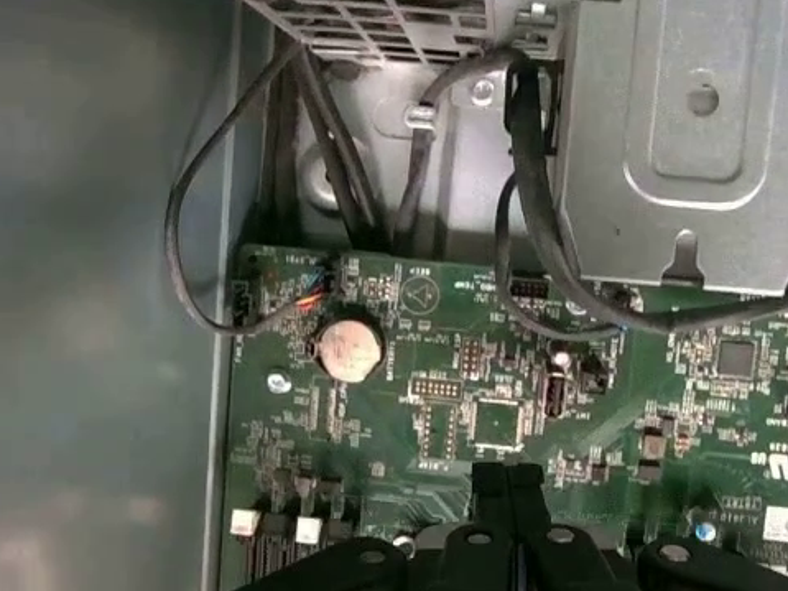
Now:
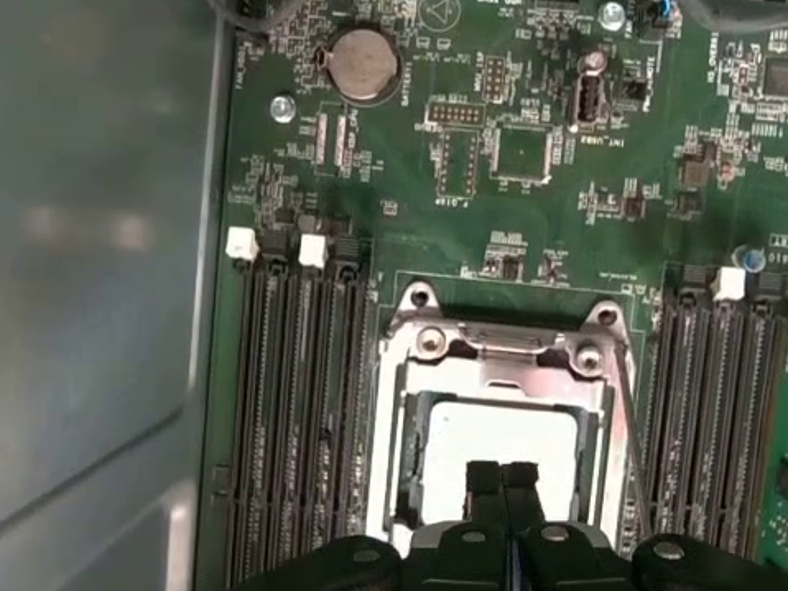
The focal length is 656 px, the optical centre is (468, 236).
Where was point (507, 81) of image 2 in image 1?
[482, 360]
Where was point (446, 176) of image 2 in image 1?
[428, 443]
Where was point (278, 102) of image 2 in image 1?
[274, 378]
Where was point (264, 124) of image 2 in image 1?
[261, 396]
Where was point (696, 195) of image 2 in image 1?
[655, 462]
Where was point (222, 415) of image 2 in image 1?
out of view
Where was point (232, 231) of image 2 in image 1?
[236, 512]
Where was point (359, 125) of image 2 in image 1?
[348, 397]
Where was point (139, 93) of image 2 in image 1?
[149, 440]
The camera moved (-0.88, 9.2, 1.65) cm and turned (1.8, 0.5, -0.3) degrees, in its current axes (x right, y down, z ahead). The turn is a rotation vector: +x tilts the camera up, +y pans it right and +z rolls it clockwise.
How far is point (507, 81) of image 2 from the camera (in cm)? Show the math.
In image 1: (482, 360)
Lens distortion: small
With the camera's turn undone = (482, 360) rotated by (-1.8, -0.5, 0.3) degrees = (476, 382)
Parallax in y = 382 - 81 = 301 px
Pixels from centre = 382 - 236 = 146 px
Depth = (focal length * move down - pixels from centre * move ahead) / parallax = (656 * 9.2 - 146 * 1.65) / 301 = (6035.2 - 240.9) / 301 = 5794.3 / 301 = 19.3 cm
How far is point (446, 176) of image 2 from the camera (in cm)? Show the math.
In image 1: (428, 443)
Lens distortion: small
With the camera's turn undone = (428, 443) rotated by (-1.8, -0.5, 0.3) degrees = (421, 466)
Parallax in y = 466 - 176 = 290 px
Pixels from centre = 466 - 236 = 230 px
Depth = (focal length * move down - pixels from centre * move ahead) / parallax = (656 * 9.2 - 230 * 1.65) / 290 = (6035.2 - 379.5) / 290 = 5655.7 / 290 = 19.5 cm
